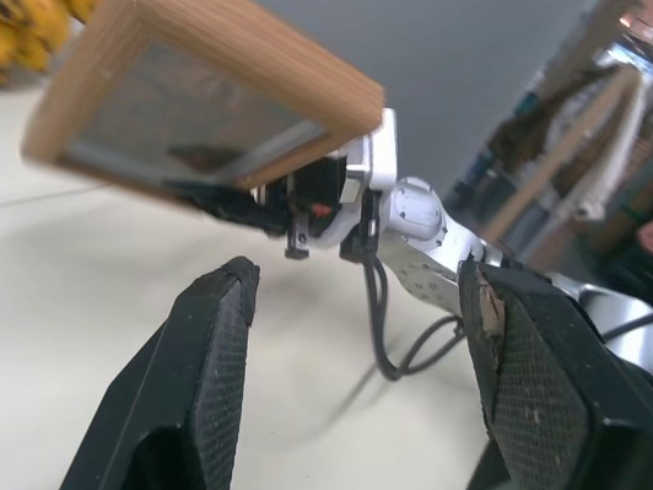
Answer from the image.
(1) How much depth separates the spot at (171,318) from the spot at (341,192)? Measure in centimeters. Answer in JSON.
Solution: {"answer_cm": 21.2}
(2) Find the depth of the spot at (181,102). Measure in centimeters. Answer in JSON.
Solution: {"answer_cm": 20.8}
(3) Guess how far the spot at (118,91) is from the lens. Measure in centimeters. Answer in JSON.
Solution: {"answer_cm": 20.2}
